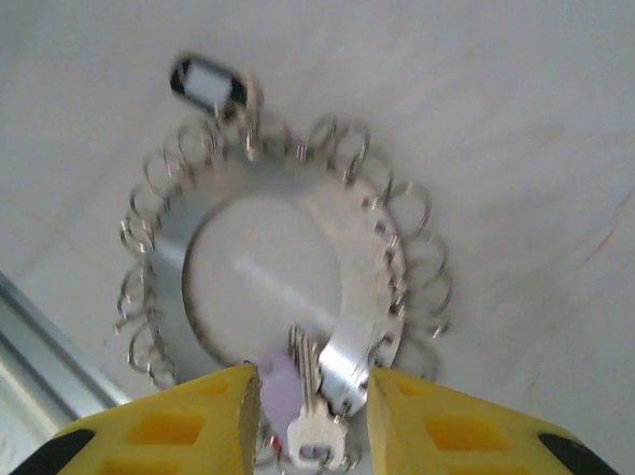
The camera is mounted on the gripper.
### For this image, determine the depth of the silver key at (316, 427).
18.4 cm from the camera.

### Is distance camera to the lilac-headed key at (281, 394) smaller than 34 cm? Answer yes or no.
yes

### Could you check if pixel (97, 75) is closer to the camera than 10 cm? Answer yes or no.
no

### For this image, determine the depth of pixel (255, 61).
About 19.6 cm.

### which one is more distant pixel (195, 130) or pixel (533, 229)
Pixel (195, 130).

